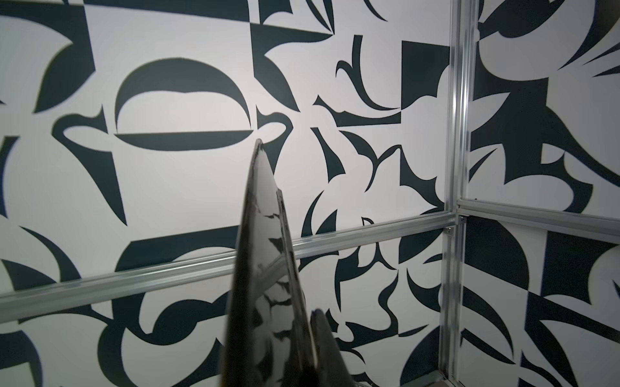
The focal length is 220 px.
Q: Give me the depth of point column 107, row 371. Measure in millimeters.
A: about 388mm
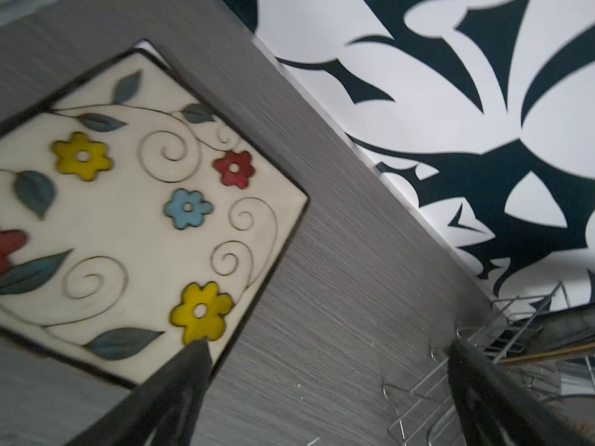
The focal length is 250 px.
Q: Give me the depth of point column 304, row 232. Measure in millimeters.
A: about 318mm
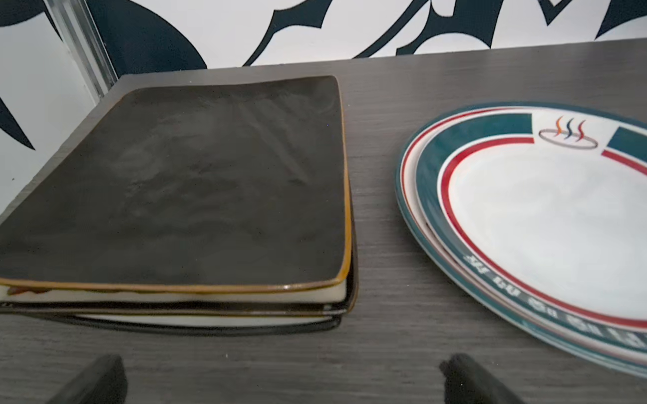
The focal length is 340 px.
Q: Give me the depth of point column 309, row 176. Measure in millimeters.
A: about 210mm
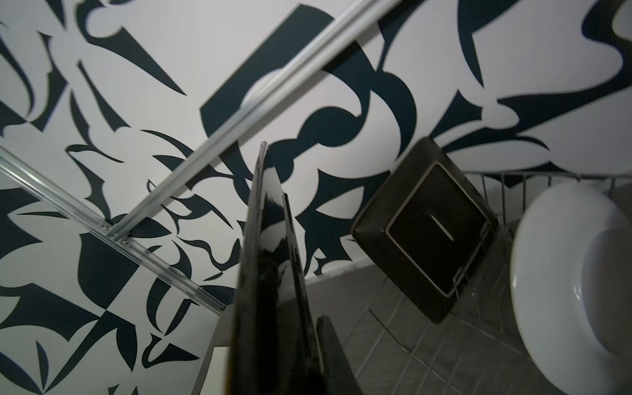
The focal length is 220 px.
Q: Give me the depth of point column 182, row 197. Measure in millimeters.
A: about 533mm
